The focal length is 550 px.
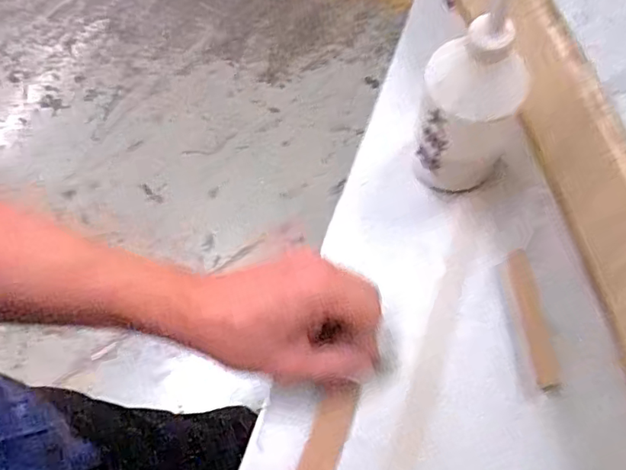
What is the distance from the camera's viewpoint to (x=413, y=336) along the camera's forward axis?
440 millimetres

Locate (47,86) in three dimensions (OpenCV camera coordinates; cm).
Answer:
(-78.2, -43.7, 162.2)

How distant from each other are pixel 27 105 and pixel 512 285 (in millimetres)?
1590

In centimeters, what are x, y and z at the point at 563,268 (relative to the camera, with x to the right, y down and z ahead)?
(19.1, 2.5, 41.9)

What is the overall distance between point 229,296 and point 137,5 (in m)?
1.656

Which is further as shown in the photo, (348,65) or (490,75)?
(348,65)

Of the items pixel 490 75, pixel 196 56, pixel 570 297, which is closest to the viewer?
pixel 490 75

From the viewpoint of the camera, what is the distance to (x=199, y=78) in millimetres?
1595

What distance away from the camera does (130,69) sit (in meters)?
1.717

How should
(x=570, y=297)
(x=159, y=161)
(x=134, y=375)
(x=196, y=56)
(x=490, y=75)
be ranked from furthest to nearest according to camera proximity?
(x=196, y=56) → (x=159, y=161) → (x=134, y=375) → (x=570, y=297) → (x=490, y=75)

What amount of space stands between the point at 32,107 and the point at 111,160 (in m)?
0.305

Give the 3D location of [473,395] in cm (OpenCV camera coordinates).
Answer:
(12.0, 12.0, 41.3)

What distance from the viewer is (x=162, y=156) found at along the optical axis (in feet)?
5.033

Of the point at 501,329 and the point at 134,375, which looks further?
the point at 134,375

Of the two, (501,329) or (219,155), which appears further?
(219,155)

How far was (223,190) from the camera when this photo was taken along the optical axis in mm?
1519

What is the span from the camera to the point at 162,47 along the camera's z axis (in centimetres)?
171.9

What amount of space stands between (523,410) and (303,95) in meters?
1.295

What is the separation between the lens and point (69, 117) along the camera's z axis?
161.3 cm

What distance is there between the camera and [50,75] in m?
1.644

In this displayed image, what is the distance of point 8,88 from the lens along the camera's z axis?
65.28 inches

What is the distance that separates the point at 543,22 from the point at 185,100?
1.293 m

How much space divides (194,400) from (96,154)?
0.756 m
